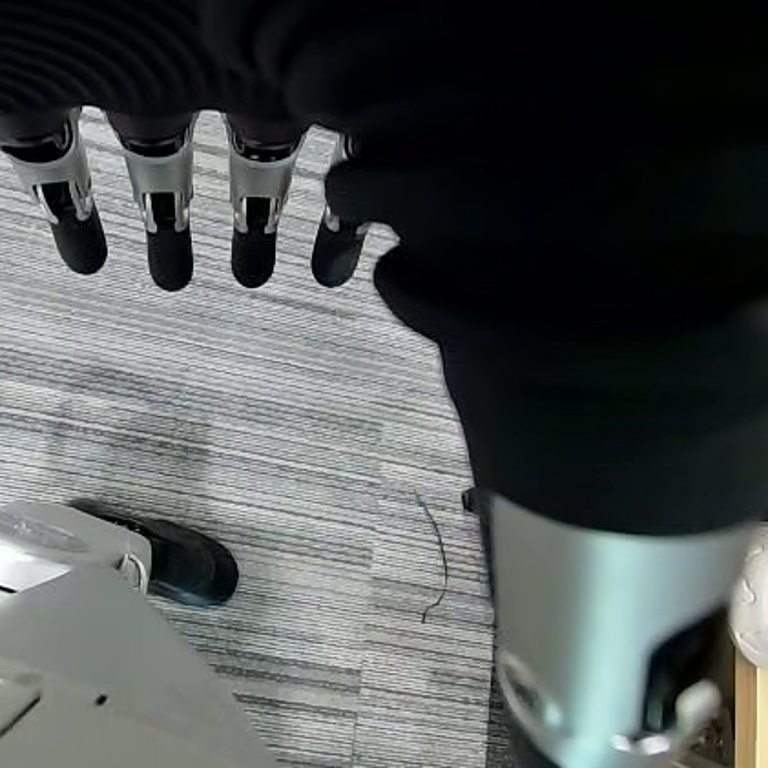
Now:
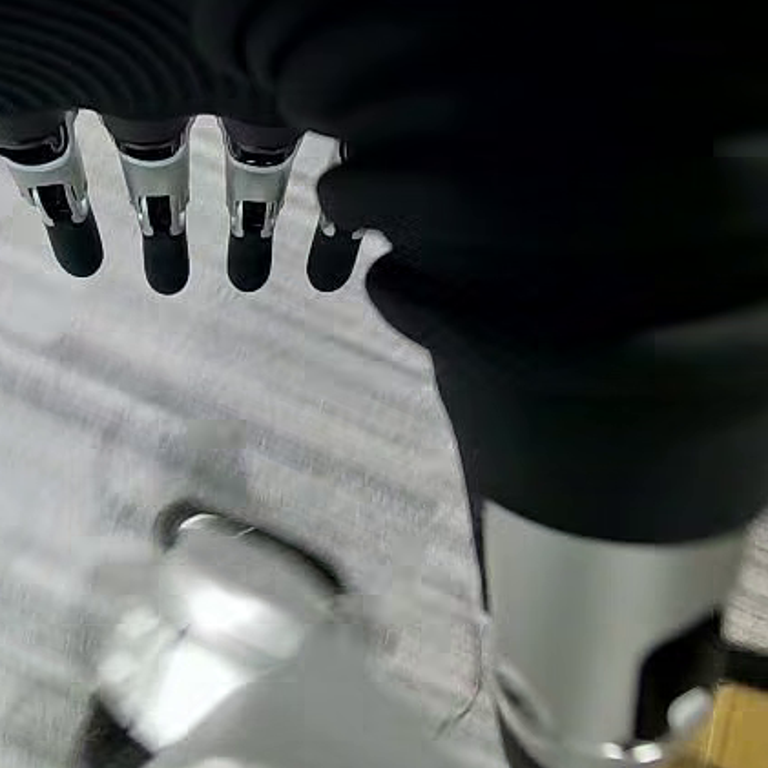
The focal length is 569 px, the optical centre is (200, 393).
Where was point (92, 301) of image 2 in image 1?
[11, 307]
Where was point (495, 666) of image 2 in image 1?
on the gripper
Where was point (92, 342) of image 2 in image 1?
[21, 347]
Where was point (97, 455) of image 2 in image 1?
[50, 454]
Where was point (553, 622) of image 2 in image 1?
on the gripper
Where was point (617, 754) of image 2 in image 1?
on the gripper
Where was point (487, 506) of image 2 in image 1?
on the gripper
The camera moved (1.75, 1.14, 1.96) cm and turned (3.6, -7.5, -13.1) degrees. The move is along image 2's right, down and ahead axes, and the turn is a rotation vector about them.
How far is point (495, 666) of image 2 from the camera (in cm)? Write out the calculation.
In image 1: it moves with the camera, so can't triangulate
Depth by eye ≈ 8.2 cm
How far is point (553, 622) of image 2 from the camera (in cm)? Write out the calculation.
In image 1: it moves with the camera, so can't triangulate
Depth by eye ≈ 7.1 cm
